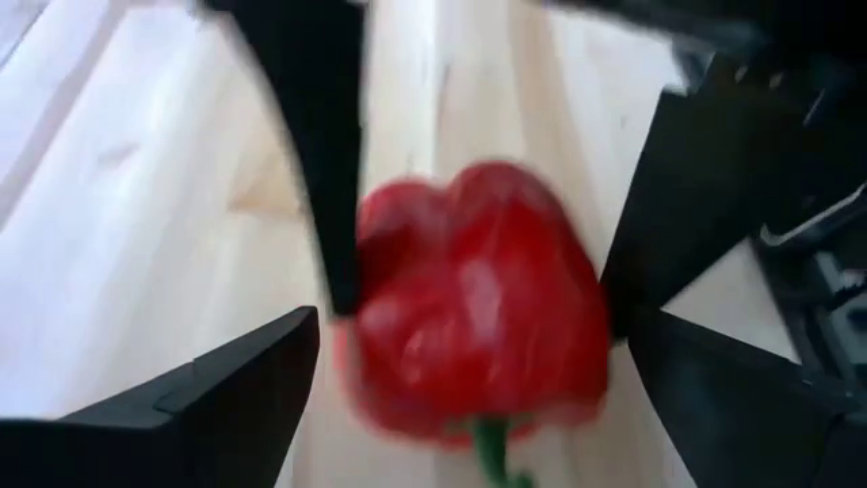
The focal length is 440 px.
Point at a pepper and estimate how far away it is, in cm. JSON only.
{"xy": [474, 344], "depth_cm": 9.9}
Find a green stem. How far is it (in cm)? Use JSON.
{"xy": [489, 427], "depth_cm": 10.8}
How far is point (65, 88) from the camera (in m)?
0.220
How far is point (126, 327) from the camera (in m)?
0.163
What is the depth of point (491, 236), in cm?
10.6
